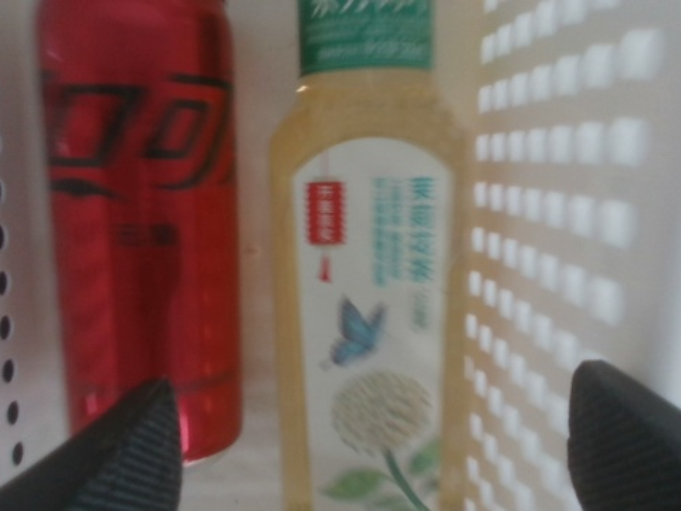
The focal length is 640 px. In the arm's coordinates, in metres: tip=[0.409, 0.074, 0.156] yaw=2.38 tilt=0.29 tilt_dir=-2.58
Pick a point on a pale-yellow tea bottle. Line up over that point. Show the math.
Pale-yellow tea bottle: pixel (366, 286)
Where the gripper would land: (356, 339)
Offset right in the picture ≈ 0.004 m
Offset up in the picture ≈ 0.016 m
Picture right, in the arm's axes = (cos(yaw), sin(yaw)) = (cos(2.38), sin(2.38)) = (-0.724, 0.690)
Picture up, in the arm's axes = (-sin(yaw), cos(yaw)) = (-0.690, -0.724)
Move = offset right × picture right + offset up × picture up = 0.004 × (-0.724, 0.690) + 0.016 × (-0.690, -0.724) = (-0.014, -0.009) m
New position = tip + move = (0.409, 0.074) + (-0.014, -0.009) = (0.395, 0.065) m
Length of the move = √((-0.014)² + (-0.009)²) = 0.017 m
Already lined up (within 0.02 m)? 0.017 < 0.02, so yes
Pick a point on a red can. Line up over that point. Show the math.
Red can: pixel (139, 213)
Where the gripper would land: (356, 339)
Offset right in the picture ≈ -0.058 m
Offset up in the picture ≈ 0.040 m
Picture right, in the arm's axes = (cos(yaw), sin(yaw)) = (cos(2.38), sin(2.38)) = (-0.724, 0.690)
Picture up, in the arm's axes = (-sin(yaw), cos(yaw)) = (-0.690, -0.724)
Move = offset right × picture right + offset up × picture up = -0.058 × (-0.724, 0.690) + 0.040 × (-0.690, -0.724) = (0.014, -0.069) m
New position = tip + move = (0.409, 0.074) + (0.014, -0.069) = (0.423, 0.005) m
Length of the move = √(0.014² + (-0.069)²) = 0.070 m
Already lined up (within 0.02 m)? 0.070 ≥ 0.02, so no
